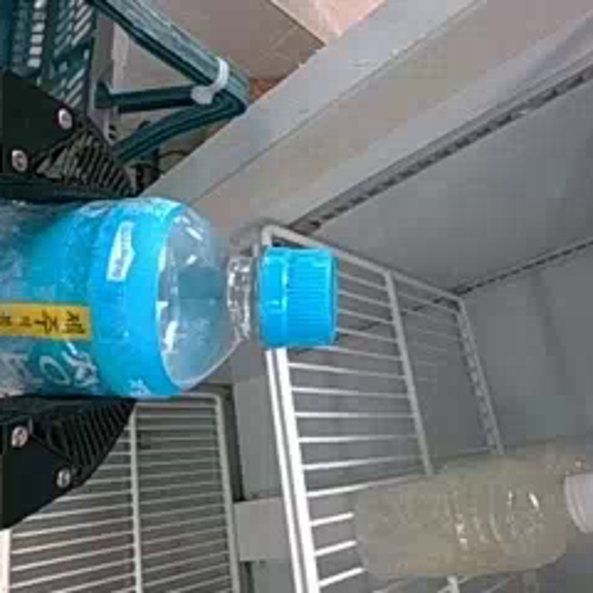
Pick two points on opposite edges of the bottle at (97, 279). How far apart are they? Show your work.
Physical span ≈ 5.6 cm
Edges: (97, 203), (97, 394)
Span in the image = 394 - 203 = 191 px
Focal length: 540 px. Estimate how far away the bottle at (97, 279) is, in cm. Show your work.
Distance from the camera = focal length * physical span / span in the image = 540 * 5.6 / 191 = 15.8 cm
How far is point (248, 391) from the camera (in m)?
0.921
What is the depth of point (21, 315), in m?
0.149
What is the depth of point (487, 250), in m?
0.526
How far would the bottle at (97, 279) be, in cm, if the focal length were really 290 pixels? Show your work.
Distance from the camera = focal length * physical span / span in the image = 290 * 5.6 / 191 = 8.5 cm
